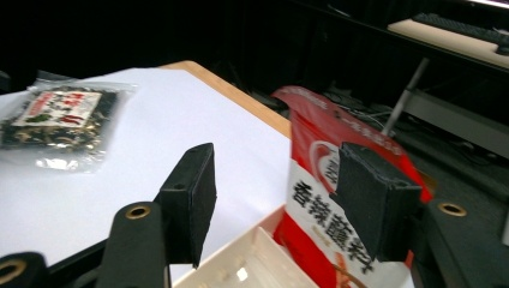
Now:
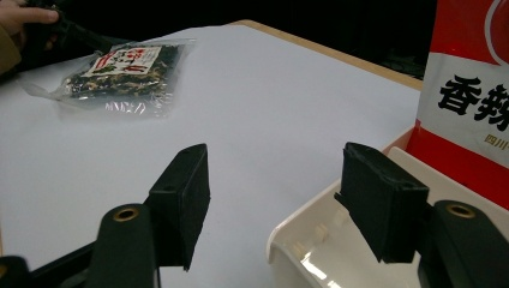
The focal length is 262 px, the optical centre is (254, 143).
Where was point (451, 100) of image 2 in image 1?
[299, 196]
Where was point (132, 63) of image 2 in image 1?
[69, 111]
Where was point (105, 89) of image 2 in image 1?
[37, 142]
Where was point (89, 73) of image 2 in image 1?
[22, 122]
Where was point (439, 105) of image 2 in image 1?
[293, 197]
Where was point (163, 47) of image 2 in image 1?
[103, 93]
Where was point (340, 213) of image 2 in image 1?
[221, 273]
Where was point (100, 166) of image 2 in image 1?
[25, 225]
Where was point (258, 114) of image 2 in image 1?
hidden
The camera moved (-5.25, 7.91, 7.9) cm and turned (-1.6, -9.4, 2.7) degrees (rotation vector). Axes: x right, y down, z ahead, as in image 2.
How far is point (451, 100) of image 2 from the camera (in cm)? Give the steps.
In image 1: (299, 196)
Lens distortion: small
With the camera's turn undone = (299, 196) rotated by (1.6, 9.4, -2.7) degrees = (347, 187)
Parallax in x = 347 - 451 = -104 px
Pixels from centre = 347 - 254 = 93 px
Depth = (focal length · move right - pixels from centre · move ahead) / parallax = (262 · (-5.25) - 93 · 7.9) / (-104) = (-1375.5 - 734.7) / (-104) = -2110.2 / (-104) = 20.3 cm
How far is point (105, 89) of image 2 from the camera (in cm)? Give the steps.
In image 1: (37, 142)
Lens distortion: small
With the camera's turn undone = (37, 142) rotated by (1.6, 9.4, -2.7) degrees = (101, 143)
Parallax in y = 143 - 89 = 54 px
Pixels from centre = 143 - 143 = 0 px
Depth = (focal length · move down - pixels from centre · move ahead) / parallax = (262 · 7.91 - 0 · 7.9) / 54 = (2072.42 - 0) / 54 = 2072.42 / 54 = 38.4 cm
